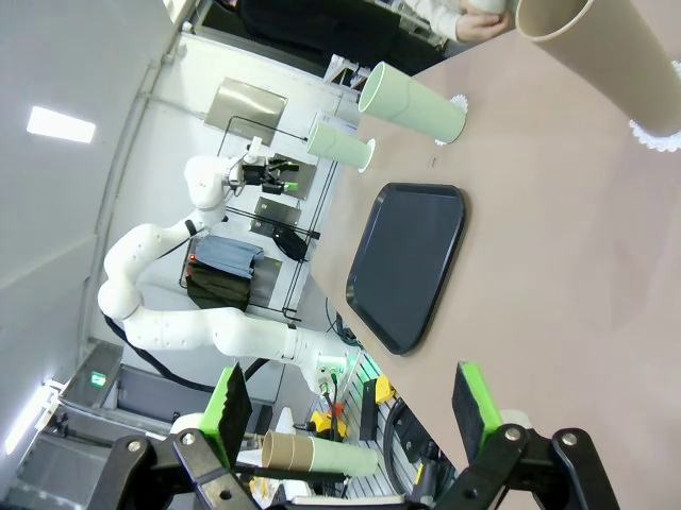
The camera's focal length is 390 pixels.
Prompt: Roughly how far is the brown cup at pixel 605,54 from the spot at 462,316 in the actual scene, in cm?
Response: 34.2

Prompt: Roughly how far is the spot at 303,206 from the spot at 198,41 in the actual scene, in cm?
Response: 235.2

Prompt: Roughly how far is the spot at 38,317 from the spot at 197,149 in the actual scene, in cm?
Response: 244.6

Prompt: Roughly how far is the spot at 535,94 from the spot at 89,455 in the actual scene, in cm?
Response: 423.2

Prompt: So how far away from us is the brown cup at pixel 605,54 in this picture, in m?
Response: 0.187

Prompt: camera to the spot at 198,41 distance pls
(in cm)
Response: 369.7

